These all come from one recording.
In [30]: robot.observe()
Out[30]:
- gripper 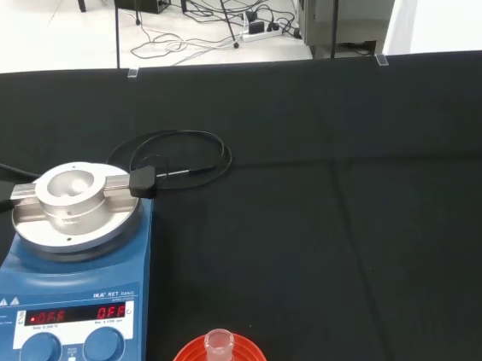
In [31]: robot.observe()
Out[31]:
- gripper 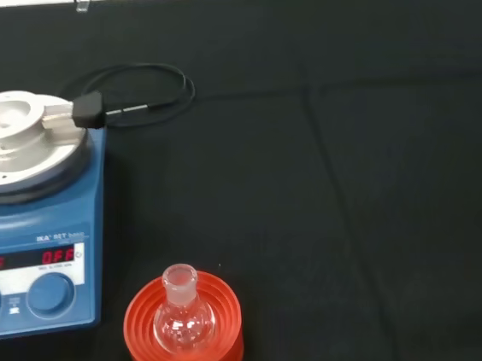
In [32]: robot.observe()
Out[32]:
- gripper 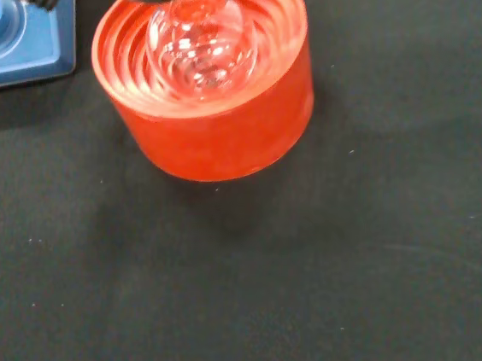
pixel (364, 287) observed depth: 20cm.
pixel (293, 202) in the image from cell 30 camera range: 72cm.
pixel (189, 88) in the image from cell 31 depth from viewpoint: 74cm.
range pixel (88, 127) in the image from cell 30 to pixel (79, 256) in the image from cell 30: 36cm.
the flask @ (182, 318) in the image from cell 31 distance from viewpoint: 41cm.
